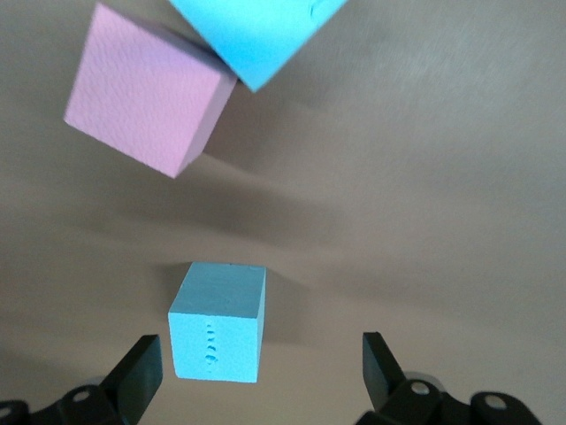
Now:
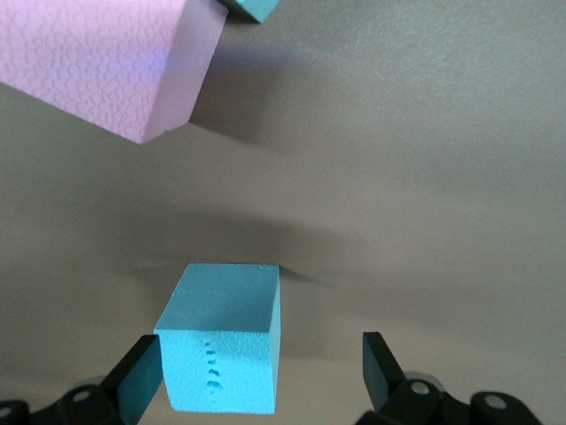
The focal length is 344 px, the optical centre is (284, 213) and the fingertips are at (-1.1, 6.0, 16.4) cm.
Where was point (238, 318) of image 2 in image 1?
[233, 306]
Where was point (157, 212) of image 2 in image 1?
[171, 220]
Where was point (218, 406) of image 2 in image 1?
[213, 375]
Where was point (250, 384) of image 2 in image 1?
[239, 358]
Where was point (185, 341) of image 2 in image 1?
[191, 322]
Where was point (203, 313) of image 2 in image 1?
[205, 302]
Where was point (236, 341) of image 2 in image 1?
[231, 324]
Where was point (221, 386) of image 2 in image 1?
[216, 359]
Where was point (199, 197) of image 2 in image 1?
[205, 210]
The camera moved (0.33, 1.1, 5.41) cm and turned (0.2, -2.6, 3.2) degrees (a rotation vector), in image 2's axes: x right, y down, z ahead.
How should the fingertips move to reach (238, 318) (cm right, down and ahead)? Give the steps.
Same point in image 1: (233, 306)
Lens distortion: small
Corrected for the turn = (233, 306) rotated by (-0.2, 2.6, -3.2) degrees = (254, 309)
Disparity in x = 254 - 238 = 16 px
Pixels from centre = 254 - 284 = -30 px
Depth = (focal length * move right - pixels from centre * move ahead) / disparity = (344 * 0.33 - (-30) * 5.41) / 16 = (113.52 - (-162.3)) / 16 = 275.82 / 16 = 17.2 cm
Right of the camera = (x - centre x) * depth / focal length = (238 - 284) * 17.2 / 344 = -2.3 cm
Down from the camera = (y - centre y) * depth / focal length = (318 - 213) * 17.2 / 344 = 5.2 cm
Offset = (right, down, depth) - fingertips = (-2.3, 5.2, 17.2) - (-1.1, 6.0, 16.4) = (-1.2, -0.8, 0.8) cm
Is that point where the fingertips would close? maybe
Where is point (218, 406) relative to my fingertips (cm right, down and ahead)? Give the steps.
Same point in image 1: (213, 375)
Lens distortion: small
Corrected for the turn = (213, 375) rotated by (-0.2, 2.6, -3.2) degrees = (238, 378)
Disparity in y = 378 - 406 = -28 px
Pixels from centre = 378 - 213 = 165 px
Depth = (focal length * move down - pixels from centre * move ahead) / disparity = (344 * 1.1 - 165 * 5.41) / (-28) = (378.4 - 892.65) / (-28) = -514.25 / (-28) = 18.4 cm
Right of the camera = (x - centre x) * depth / focal length = (218 - 284) * 18.4 / 344 = -3.5 cm
Down from the camera = (y - centre y) * depth / focal length = (406 - 213) * 18.4 / 344 = 10.3 cm
Offset = (right, down, depth) - fingertips = (-3.5, 10.3, 18.4) - (-1.1, 6.0, 16.4) = (-2.4, 4.3, 2.0) cm
Is that point where the fingertips would close? no
